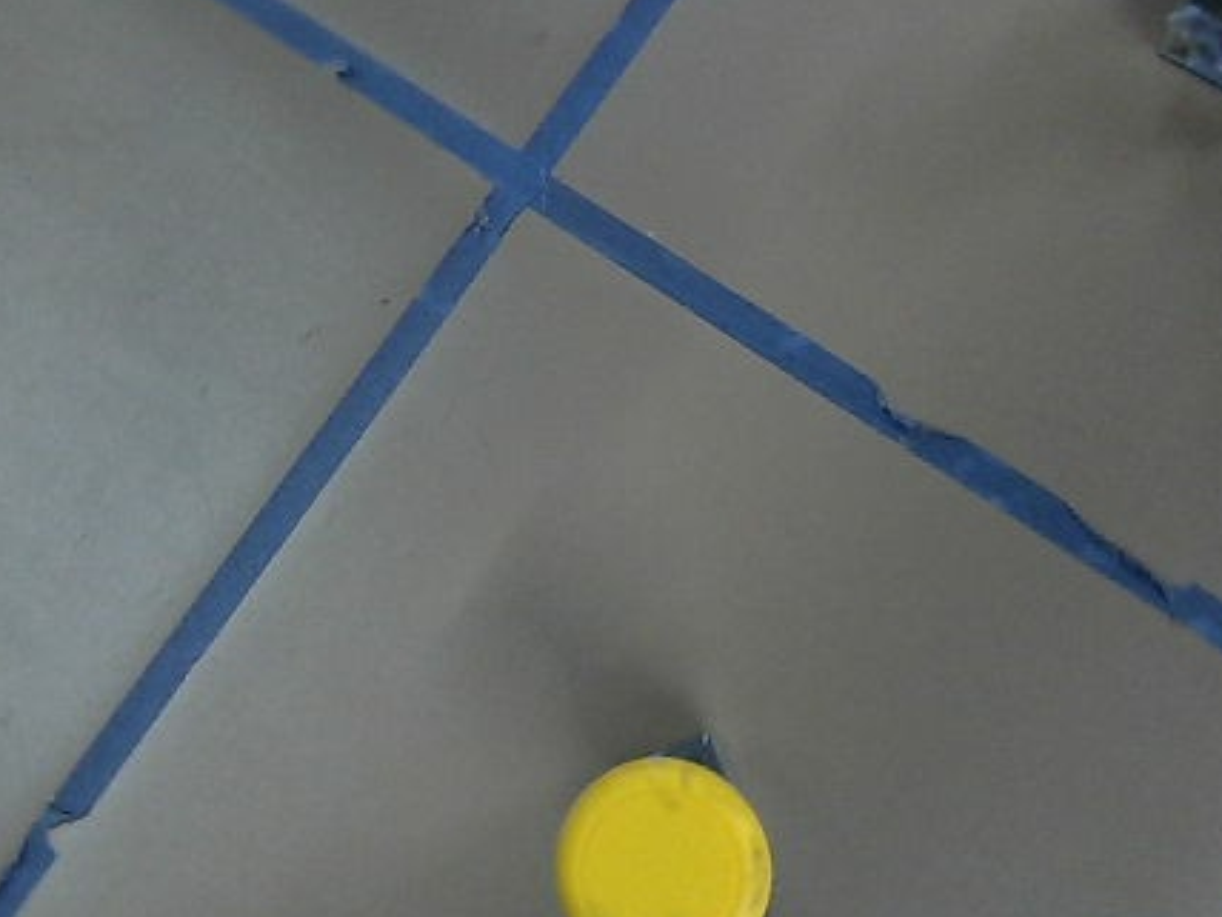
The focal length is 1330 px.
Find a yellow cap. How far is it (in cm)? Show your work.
Location: (666, 847)
Opposite edges: (558, 869), (769, 869)
Span in the image = 769 - 558 = 211 px
Real span ≈ 3.8 cm
Depth = focal length * real span / span in the image = 1330 * 3.8 / 211 = 24.0 cm
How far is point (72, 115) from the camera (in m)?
0.363
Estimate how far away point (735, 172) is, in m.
0.332
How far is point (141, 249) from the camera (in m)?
0.354
